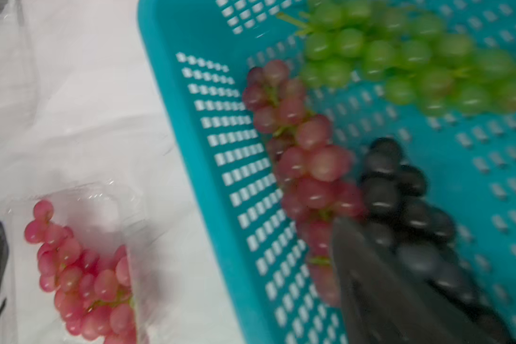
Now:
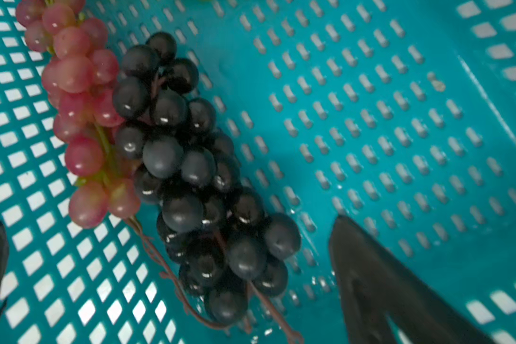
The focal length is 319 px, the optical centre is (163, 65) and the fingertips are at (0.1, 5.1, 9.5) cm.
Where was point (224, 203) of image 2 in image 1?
[467, 317]
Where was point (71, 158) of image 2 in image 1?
[314, 236]
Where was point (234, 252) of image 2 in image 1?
out of view
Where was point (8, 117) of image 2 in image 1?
[256, 188]
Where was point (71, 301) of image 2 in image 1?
out of view
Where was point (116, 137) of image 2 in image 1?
[362, 228]
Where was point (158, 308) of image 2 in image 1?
out of view
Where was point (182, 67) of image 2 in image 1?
[414, 175]
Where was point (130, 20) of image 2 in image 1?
[338, 116]
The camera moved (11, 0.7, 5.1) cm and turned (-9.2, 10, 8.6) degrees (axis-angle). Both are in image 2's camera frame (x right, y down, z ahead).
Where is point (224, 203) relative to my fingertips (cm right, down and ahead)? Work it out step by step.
Same point in image 1: (467, 317)
Lens distortion: small
Corrected for the turn = (467, 317) rotated by (9.2, -10, -8.6) degrees = (378, 184)
Shift in x = 378 - 224 = 154 px
Pixels from centre = 378 - 163 = 215 px
Depth = (focal length · move right - pixels from centre · move ahead) / shift = (319 · 11 - 215 · 5.1) / 154 = (3509 - 1096.5) / 154 = 2412.5 / 154 = 15.7 cm
Right of the camera ≈ 3.0 cm
Down from the camera ≈ 6.3 cm
Offset = (right, down, depth) - fingertips = (3.0, 6.3, 15.7) - (0.1, 5.1, 9.5) = (2.9, 1.2, 6.2) cm
Is that point where the fingertips would close? no
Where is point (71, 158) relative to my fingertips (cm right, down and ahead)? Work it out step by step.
Same point in image 1: (314, 236)
Lens distortion: small
Corrected for the turn = (314, 236) rotated by (9.2, -10, -8.6) degrees = (261, 149)
Shift in x = 261 - 71 = 190 px
Pixels from centre = 261 - 163 = 98 px
Depth = (focal length · move right - pixels from centre · move ahead) / shift = (319 · 11 - 98 · 5.1) / 190 = (3509 - 499.8) / 190 = 3009.2 / 190 = 15.8 cm
Right of the camera ≈ -4.6 cm
Down from the camera ≈ 4.3 cm
Offset = (right, down, depth) - fingertips = (-4.6, 4.3, 15.8) - (0.1, 5.1, 9.5) = (-4.7, -0.8, 6.3) cm
Is that point where the fingertips would close? no
